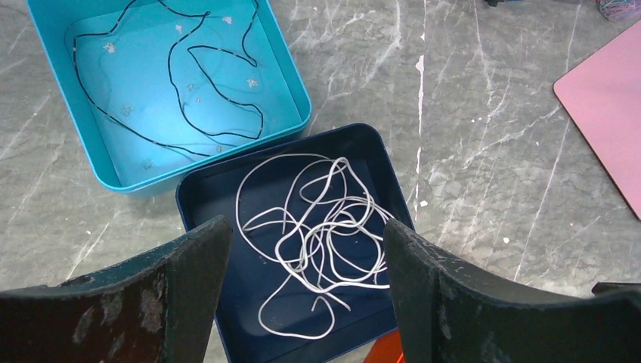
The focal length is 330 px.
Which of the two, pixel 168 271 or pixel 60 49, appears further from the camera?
pixel 60 49

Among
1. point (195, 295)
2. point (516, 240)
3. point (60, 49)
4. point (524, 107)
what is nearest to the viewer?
point (195, 295)

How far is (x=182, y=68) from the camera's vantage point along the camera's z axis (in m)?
0.324

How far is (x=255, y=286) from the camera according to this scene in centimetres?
31.1

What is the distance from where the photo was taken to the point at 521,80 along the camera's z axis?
41.2cm

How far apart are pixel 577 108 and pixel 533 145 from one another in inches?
3.57

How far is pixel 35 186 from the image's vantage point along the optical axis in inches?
11.27

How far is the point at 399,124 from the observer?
368 millimetres

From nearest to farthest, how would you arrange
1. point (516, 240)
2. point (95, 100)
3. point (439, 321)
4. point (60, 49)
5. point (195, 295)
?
1. point (439, 321)
2. point (195, 295)
3. point (60, 49)
4. point (95, 100)
5. point (516, 240)

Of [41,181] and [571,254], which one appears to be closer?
[41,181]

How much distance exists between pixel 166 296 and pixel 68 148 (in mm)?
288

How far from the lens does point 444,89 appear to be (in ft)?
1.270

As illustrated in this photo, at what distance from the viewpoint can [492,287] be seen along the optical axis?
0.071 meters

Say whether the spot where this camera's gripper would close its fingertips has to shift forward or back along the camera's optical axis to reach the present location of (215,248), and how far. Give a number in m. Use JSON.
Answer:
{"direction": "back", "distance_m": 0.023}

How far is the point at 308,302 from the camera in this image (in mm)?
320

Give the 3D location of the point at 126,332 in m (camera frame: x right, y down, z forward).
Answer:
(-0.041, 0.032, 0.068)

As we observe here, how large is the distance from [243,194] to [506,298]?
28.2 cm

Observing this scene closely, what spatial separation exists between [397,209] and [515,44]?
0.291m

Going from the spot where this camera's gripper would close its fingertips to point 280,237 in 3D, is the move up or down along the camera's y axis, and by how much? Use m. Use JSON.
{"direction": "down", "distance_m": 0.035}

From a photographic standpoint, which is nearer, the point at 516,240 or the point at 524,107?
the point at 516,240

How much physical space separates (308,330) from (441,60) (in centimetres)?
33.9

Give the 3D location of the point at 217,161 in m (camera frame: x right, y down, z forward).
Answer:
(-0.086, -0.019, 0.275)

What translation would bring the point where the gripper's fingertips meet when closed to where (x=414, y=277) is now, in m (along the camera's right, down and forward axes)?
(0.035, 0.012, -0.049)

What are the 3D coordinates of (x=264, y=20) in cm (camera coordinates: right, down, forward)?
(-5.5, -16.4, 32.5)

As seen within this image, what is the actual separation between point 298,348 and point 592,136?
0.450 m

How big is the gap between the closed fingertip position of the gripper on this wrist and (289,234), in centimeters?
16.5

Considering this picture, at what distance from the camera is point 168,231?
0.998ft
